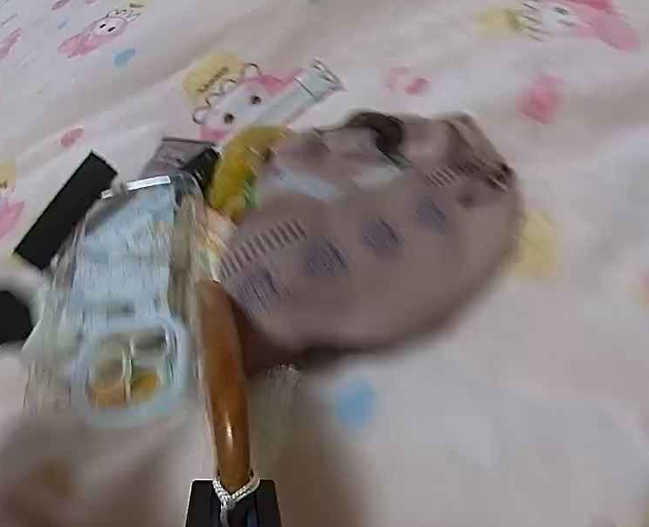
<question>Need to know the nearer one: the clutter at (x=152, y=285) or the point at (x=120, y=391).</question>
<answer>The point at (x=120, y=391)</answer>
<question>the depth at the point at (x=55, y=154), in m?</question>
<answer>Around 0.340 metres</answer>
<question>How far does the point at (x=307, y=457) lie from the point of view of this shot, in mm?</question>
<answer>Around 166 millimetres</answer>
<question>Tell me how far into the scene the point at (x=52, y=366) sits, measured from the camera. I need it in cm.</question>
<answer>Around 21.6 centimetres</answer>
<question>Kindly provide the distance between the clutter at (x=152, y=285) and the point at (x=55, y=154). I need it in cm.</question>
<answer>Around 18.6 centimetres</answer>
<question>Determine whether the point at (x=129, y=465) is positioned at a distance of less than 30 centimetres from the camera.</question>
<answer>Yes</answer>
